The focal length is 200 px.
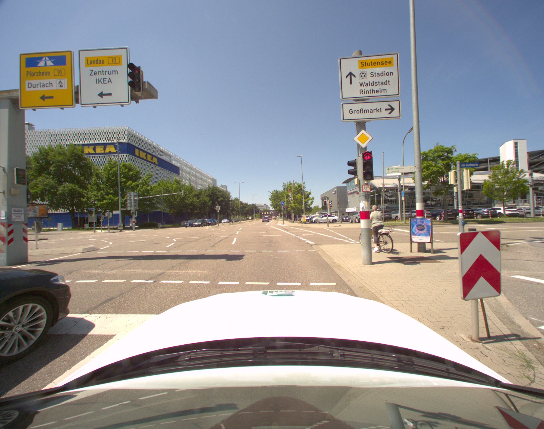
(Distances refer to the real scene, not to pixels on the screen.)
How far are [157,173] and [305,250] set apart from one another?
265 feet

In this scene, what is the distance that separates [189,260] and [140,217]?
69487 mm

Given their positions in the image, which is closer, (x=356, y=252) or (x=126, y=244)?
(x=356, y=252)

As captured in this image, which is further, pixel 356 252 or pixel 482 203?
pixel 482 203

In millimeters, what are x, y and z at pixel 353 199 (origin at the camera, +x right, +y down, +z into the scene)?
(22403, -3813, 58661)

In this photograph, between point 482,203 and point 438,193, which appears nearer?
point 438,193

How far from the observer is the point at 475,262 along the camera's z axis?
586cm

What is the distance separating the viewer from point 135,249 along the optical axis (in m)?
9.75

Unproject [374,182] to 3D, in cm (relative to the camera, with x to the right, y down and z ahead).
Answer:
(2168, -666, 4449)

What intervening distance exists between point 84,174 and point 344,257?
60.8 metres

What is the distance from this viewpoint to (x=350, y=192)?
60.6 m

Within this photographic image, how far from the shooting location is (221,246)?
9919 mm

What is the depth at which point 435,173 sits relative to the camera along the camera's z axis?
62.6 ft

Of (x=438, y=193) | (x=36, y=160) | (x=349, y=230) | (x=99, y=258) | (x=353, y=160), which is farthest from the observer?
(x=36, y=160)

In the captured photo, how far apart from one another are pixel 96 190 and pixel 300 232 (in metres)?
47.9

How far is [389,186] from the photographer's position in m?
40.7

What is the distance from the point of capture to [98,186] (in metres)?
43.0

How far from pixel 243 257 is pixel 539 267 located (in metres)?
8.09

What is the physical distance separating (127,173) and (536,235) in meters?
60.3

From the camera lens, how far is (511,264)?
5.58 meters

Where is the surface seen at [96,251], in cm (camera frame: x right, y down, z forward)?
(-832, 176, 946)

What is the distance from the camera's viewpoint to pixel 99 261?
7070 mm

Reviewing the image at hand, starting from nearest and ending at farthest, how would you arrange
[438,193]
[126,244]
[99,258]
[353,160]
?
1. [353,160]
2. [99,258]
3. [126,244]
4. [438,193]
